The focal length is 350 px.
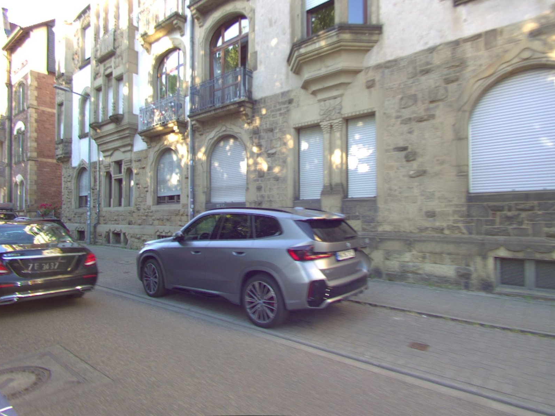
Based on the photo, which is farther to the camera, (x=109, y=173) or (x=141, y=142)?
(x=109, y=173)

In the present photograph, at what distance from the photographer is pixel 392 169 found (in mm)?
7532

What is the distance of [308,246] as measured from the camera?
436 centimetres

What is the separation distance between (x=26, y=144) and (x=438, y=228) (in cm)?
2642

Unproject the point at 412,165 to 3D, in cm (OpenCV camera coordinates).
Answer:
(275, -84, 735)

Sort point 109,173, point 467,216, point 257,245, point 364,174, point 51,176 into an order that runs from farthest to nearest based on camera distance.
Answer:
1. point 51,176
2. point 109,173
3. point 364,174
4. point 467,216
5. point 257,245

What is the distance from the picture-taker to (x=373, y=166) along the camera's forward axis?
26.6ft

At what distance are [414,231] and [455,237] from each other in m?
0.73

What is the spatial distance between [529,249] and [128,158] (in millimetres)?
13662

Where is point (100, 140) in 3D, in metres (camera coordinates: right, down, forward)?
(-8.09, -3.00, 15.17)

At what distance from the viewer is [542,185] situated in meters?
6.25

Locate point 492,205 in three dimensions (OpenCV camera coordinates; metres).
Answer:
(3.82, -0.04, 6.50)

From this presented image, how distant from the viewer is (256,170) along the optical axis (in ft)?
32.5

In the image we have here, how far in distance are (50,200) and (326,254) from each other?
2523cm

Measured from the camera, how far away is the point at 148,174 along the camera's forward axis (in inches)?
527

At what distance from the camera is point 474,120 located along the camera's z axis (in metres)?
6.87

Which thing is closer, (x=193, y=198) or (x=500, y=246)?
(x=500, y=246)

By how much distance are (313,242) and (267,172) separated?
5597 millimetres

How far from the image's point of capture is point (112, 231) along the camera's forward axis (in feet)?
48.9

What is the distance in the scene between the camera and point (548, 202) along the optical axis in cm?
607

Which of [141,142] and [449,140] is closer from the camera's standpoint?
[449,140]

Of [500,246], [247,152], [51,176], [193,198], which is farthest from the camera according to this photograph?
[51,176]

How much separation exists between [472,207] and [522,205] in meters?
0.73
